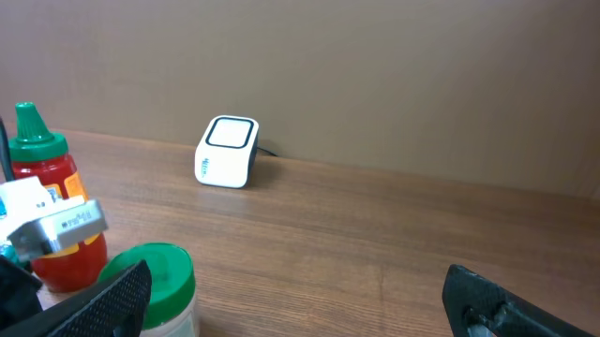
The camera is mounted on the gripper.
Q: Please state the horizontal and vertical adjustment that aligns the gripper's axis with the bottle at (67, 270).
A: Left: 215mm and down: 133mm.
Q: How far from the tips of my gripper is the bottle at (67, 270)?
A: Roughly 290mm.
